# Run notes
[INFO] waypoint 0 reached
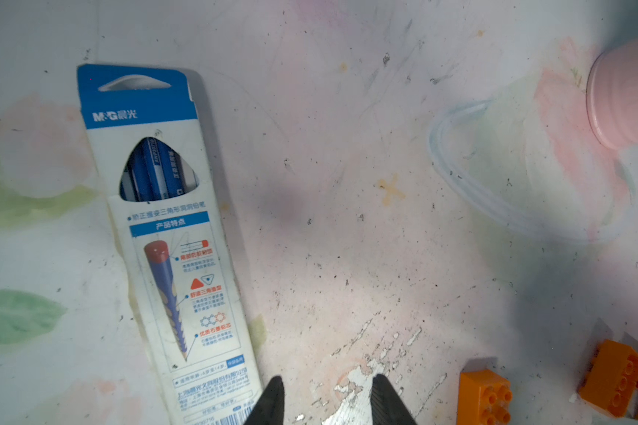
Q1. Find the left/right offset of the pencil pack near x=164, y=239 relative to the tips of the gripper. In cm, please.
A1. The horizontal offset in the image from the tool tip to the pencil pack near x=164, y=239 is 8.2 centimeters left.

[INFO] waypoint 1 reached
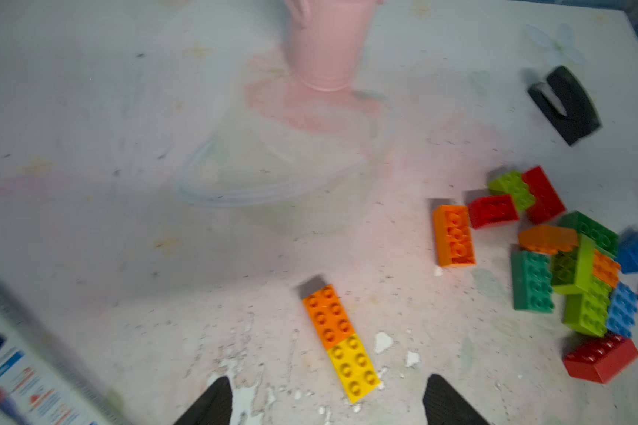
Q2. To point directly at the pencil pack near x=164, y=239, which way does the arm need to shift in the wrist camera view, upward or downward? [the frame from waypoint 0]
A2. For pointing at the pencil pack near x=164, y=239, the required shift in the wrist image is up.

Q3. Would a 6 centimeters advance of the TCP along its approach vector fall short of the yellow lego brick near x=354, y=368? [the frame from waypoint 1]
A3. yes

